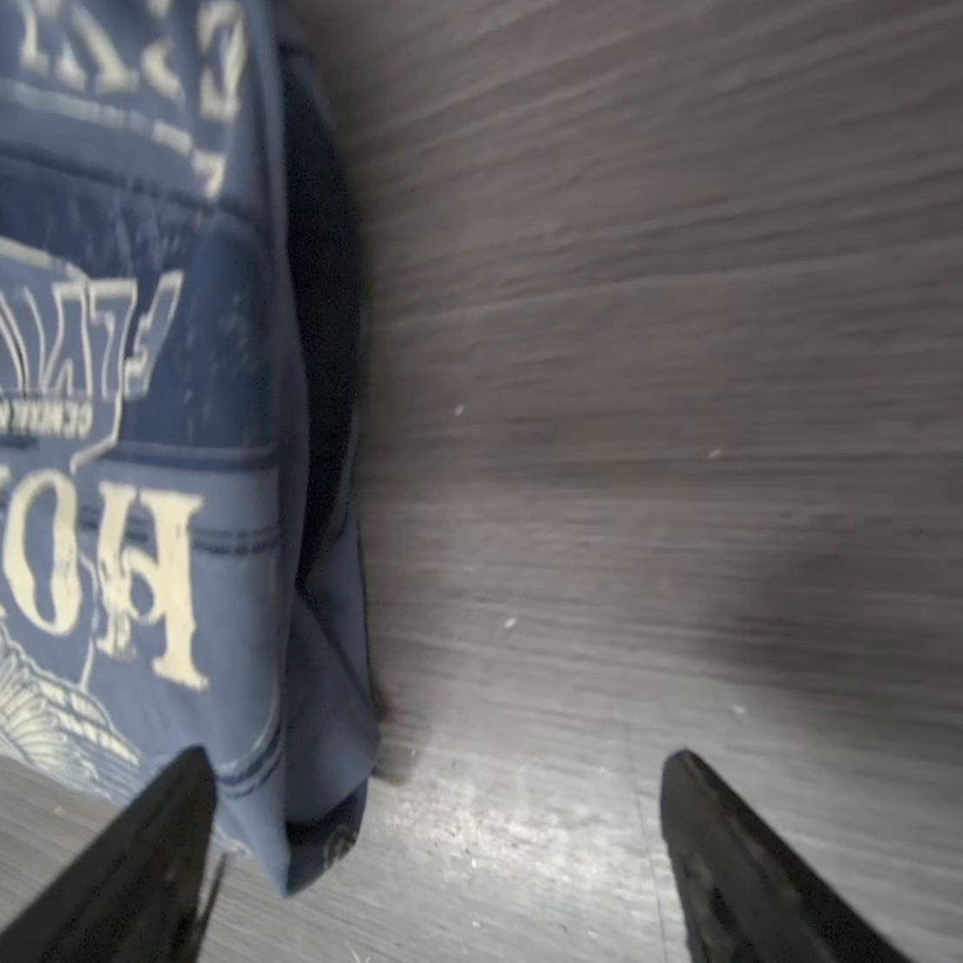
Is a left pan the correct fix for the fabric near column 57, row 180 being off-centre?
Yes
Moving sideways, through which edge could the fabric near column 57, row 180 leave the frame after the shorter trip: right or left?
Left
